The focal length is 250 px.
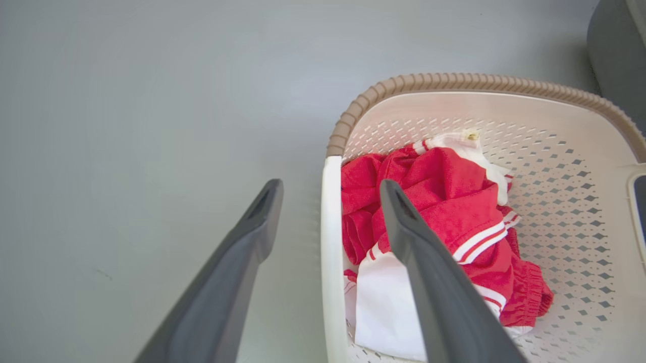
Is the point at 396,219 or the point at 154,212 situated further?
the point at 154,212

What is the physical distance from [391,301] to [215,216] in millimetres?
195

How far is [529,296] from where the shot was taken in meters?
0.21

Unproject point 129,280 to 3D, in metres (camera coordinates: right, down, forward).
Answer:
(-0.199, 0.112, 0.247)

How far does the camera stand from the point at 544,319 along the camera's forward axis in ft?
0.71

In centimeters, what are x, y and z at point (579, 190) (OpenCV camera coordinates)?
(23.1, 1.5, 21.0)

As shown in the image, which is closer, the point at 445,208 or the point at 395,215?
the point at 395,215

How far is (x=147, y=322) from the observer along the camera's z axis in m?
0.24

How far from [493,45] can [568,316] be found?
0.32 metres

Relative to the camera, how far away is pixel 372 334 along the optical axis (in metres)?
0.20

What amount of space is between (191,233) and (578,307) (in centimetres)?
37.9

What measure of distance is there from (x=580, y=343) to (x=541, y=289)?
0.154 feet

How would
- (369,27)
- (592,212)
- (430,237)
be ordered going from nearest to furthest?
(430,237) < (592,212) < (369,27)

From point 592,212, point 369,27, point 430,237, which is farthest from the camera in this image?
point 369,27

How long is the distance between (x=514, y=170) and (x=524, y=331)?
15.5cm

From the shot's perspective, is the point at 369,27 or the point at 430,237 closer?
the point at 430,237

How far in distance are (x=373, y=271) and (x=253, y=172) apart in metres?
0.16

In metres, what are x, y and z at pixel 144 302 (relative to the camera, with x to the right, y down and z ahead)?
(-0.182, 0.133, 0.243)

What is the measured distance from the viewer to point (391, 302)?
0.20 m

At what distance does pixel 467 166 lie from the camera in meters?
0.22

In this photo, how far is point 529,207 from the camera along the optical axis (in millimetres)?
250

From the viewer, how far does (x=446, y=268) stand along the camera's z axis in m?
0.06

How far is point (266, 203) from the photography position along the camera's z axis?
0.09 m
